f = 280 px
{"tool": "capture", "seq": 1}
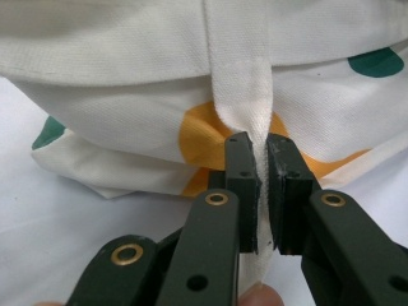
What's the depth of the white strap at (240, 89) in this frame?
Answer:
Roughly 3.9 inches from the viewpoint.
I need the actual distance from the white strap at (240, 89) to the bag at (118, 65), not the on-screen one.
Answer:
That's roughly 1.6 inches.
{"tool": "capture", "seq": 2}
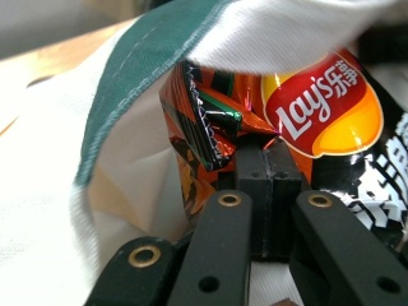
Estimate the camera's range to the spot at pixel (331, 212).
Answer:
2.6 inches, roughly.
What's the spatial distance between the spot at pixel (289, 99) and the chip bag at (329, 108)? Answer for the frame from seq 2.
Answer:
About 0.7 inches.
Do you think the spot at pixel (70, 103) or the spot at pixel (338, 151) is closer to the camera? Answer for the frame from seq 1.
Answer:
The spot at pixel (70, 103) is in front.
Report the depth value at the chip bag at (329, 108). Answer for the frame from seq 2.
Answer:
The camera is 4.5 inches from the chip bag at (329, 108).
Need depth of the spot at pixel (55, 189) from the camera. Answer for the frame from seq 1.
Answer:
The depth is 5.6 inches.
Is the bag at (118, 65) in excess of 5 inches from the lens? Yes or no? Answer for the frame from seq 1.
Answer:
No
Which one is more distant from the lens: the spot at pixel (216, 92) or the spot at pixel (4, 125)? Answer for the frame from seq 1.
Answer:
It's the spot at pixel (4, 125).
